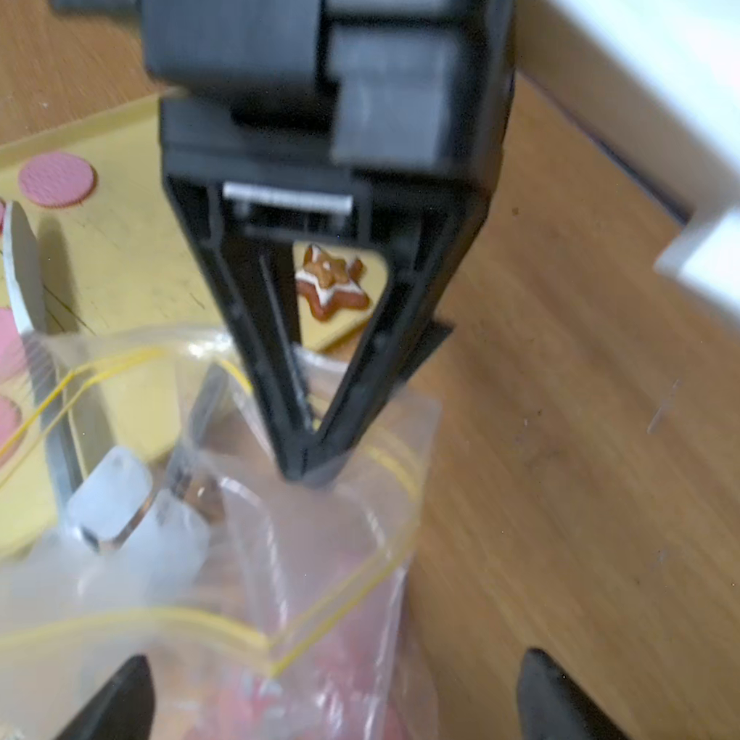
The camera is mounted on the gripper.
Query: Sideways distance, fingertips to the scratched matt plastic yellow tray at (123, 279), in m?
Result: Something like 0.119 m to the left.
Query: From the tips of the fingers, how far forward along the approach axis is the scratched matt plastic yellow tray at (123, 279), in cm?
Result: 22.0 cm forward.
